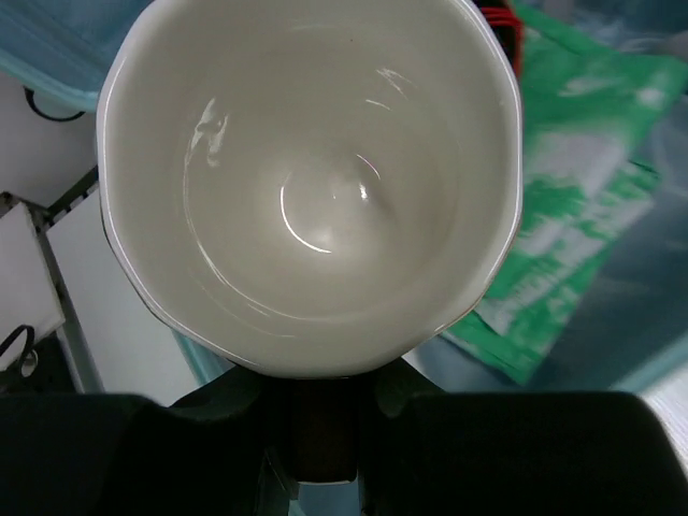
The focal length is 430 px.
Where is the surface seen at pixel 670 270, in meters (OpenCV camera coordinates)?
(0.228, 0.006, 0.295)

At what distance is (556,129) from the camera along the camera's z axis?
30.1cm

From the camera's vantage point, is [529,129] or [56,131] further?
[56,131]

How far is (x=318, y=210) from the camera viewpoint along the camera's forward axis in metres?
0.114

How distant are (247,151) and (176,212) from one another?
0.97 inches

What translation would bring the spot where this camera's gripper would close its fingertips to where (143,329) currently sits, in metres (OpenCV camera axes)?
(-0.204, 0.051, 0.288)

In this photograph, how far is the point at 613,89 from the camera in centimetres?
28.5

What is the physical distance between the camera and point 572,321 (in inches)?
11.79

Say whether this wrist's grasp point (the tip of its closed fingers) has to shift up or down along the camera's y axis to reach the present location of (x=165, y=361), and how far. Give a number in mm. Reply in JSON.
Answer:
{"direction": "down", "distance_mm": 80}

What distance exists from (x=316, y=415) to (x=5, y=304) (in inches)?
22.42

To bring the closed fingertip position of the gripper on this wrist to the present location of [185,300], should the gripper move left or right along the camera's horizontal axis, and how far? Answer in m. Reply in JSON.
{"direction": "left", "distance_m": 0.028}

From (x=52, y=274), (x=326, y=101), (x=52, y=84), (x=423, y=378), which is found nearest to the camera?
(x=423, y=378)

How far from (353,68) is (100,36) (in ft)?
1.212

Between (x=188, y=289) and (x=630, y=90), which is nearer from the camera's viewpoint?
(x=188, y=289)

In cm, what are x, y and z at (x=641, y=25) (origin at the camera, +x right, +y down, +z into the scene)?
(21.8, -17.4, 31.1)

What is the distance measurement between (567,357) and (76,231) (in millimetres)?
525

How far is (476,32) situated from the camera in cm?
8.5

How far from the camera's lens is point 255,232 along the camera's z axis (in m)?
0.109

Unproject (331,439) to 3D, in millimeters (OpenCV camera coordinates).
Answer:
(-3, 40, 95)

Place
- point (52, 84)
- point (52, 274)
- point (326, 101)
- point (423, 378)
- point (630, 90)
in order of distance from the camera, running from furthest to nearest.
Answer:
point (52, 274)
point (52, 84)
point (630, 90)
point (326, 101)
point (423, 378)

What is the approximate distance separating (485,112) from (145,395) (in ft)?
1.409

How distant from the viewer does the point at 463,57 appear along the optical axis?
8.8 centimetres

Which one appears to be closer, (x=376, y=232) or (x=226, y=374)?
(x=226, y=374)

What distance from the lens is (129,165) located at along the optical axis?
3.52 inches

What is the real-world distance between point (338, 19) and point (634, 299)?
0.961 ft

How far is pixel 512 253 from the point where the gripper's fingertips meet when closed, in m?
0.177

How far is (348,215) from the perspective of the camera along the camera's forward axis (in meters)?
0.114
